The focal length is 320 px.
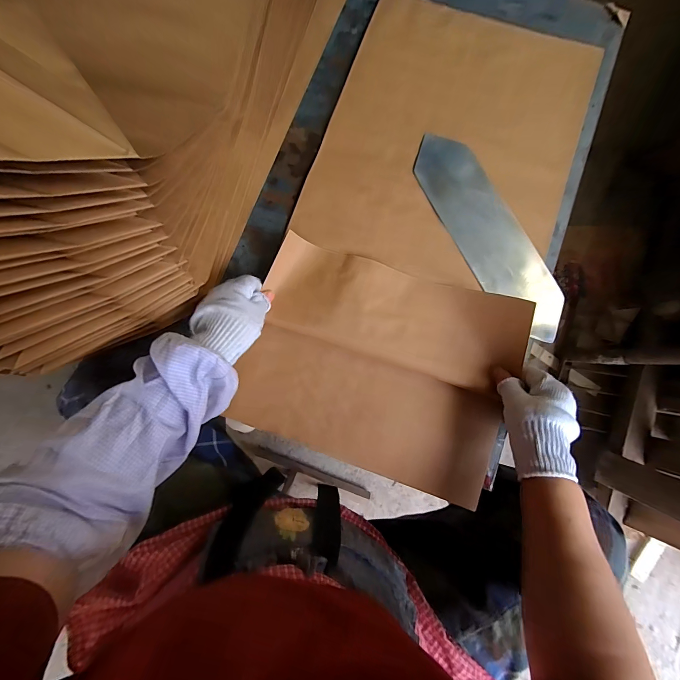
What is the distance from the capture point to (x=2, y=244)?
270 mm

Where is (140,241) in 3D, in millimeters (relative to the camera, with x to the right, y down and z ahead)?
(-203, -100, 320)

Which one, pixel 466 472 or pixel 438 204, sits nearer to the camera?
pixel 466 472

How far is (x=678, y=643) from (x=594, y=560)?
40.23 inches

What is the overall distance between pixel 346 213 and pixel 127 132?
0.863 ft

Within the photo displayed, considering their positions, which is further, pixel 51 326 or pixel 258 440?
pixel 258 440

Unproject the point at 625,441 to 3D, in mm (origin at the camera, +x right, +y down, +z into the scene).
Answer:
(737, 262, 813)

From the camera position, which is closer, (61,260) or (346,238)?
(61,260)

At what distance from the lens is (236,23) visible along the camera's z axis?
1.526 feet

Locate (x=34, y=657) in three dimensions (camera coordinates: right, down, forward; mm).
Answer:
(-191, 198, 197)

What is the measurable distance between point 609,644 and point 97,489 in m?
0.44

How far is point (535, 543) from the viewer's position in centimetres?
31.8

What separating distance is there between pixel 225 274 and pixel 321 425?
0.25 metres

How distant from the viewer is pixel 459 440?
41.5 cm

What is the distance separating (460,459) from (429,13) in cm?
68.1

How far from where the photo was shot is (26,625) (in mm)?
196

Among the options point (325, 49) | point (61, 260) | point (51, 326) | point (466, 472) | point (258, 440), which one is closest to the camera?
point (61, 260)

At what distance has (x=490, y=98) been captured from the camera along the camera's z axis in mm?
503

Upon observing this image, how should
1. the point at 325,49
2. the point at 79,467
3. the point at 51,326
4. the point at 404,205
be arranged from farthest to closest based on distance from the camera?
the point at 325,49, the point at 404,205, the point at 51,326, the point at 79,467

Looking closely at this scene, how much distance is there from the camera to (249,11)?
475mm

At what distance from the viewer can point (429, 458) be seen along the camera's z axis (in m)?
0.41

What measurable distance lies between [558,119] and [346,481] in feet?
2.84

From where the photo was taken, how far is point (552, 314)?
0.44 m
